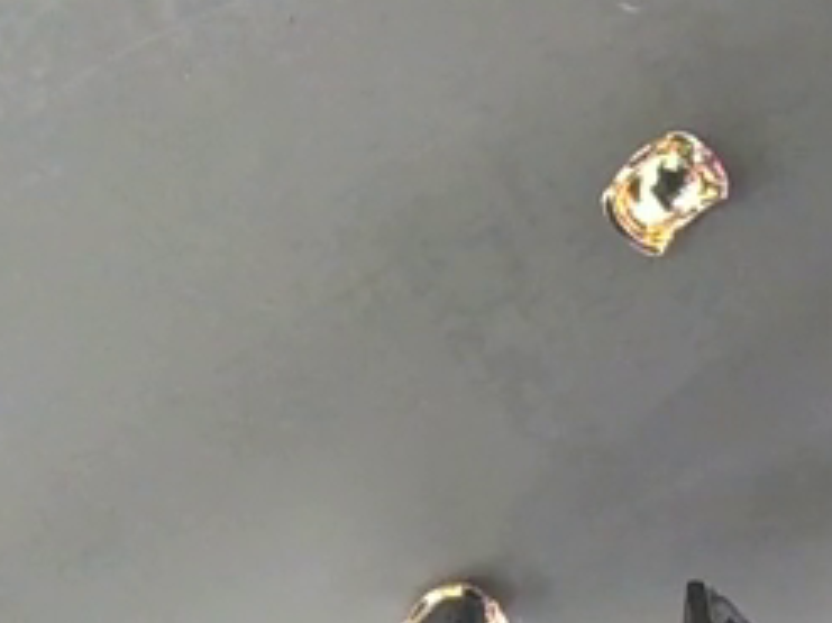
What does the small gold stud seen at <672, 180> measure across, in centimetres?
About 1.2 centimetres.

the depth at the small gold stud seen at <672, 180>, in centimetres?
The camera is 14.0 centimetres from the small gold stud seen at <672, 180>.

